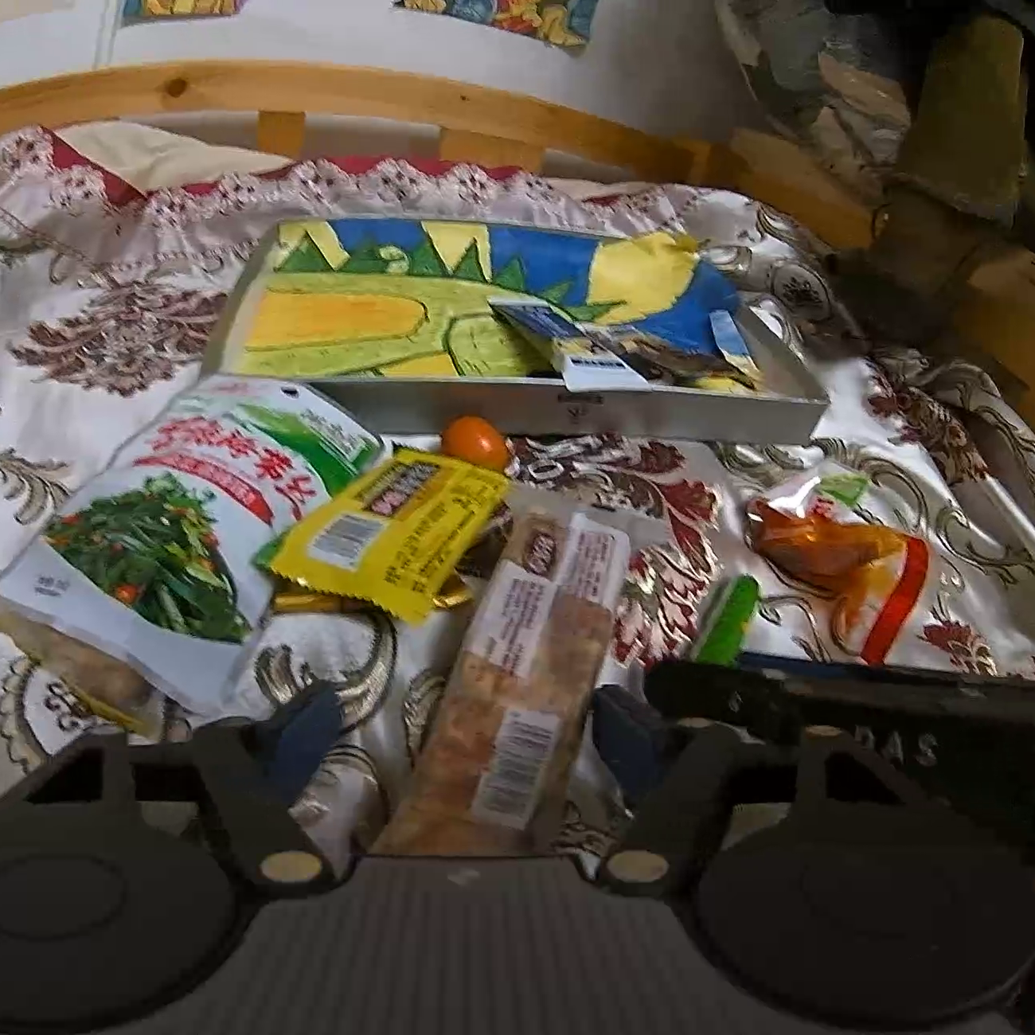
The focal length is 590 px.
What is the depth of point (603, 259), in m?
0.458
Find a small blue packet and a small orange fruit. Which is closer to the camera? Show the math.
Small blue packet: pixel (568, 339), depth ≈ 31.4 cm
Small orange fruit: pixel (473, 443), depth ≈ 26.3 cm
Compare the depths: 26.3 < 31.4
Answer: small orange fruit
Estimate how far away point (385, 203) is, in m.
0.444
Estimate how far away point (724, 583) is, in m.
0.242
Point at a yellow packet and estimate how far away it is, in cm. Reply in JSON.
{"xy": [389, 530], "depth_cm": 19.3}
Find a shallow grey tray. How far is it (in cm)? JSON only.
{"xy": [580, 415], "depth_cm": 28.8}
